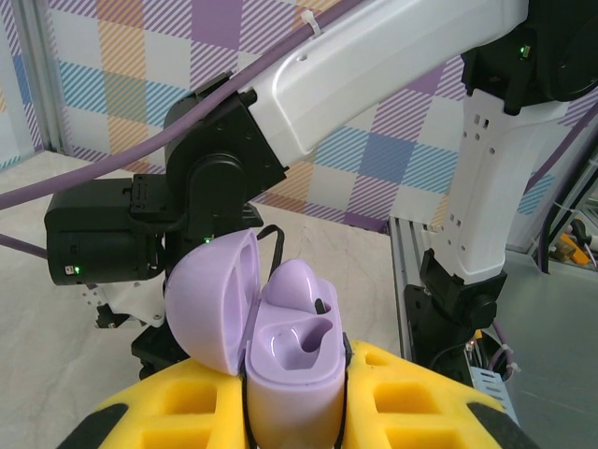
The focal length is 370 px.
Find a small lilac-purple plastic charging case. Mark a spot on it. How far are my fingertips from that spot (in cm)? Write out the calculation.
Where the fingertips would meet: pixel (296, 364), depth ≈ 9.3 cm
Small lilac-purple plastic charging case: pixel (222, 322), depth ≈ 6.6 cm
Forward = object depth - fingertip depth = 6.6 - 9.3 = -2.7 cm
Right of the fingertips ≈ -1.4 cm
Down from the fingertips ≈ -1.8 cm
Distance = √(forward² + right² + down²) = √((-2.7)² + (-1.4)² + (-1.8)²) = 3.5 cm
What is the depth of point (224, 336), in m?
0.07
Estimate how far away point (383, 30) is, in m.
0.21
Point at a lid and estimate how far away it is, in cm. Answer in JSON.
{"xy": [212, 287], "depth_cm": 6.8}
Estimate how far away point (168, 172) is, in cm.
20.9
